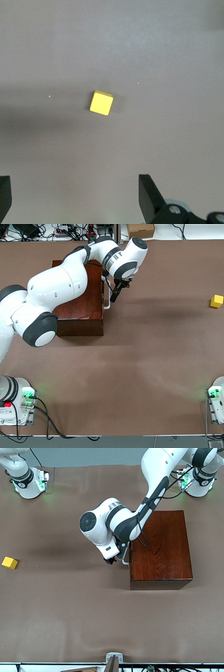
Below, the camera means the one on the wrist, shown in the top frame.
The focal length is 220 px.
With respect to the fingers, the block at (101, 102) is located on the right.
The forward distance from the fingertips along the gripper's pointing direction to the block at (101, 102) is 39 centimetres.
